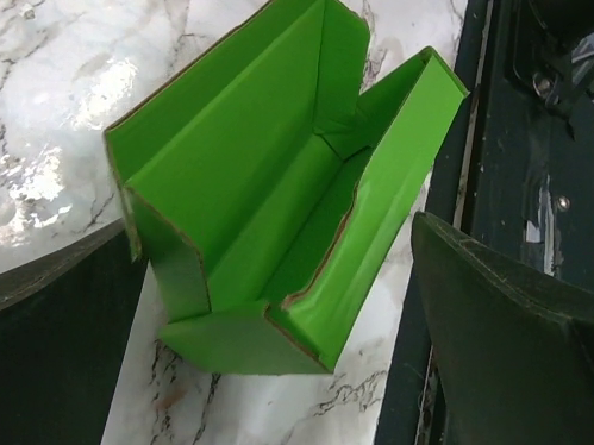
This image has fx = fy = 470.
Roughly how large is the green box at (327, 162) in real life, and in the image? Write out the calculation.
Real span ≈ 13.3 cm
Endpoints: (162, 294), (448, 67)
Span in the image = √((448 - 162)² + (294 - 67)²) = 365 px
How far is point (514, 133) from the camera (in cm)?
34.1
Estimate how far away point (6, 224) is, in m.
0.160
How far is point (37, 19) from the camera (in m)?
0.192
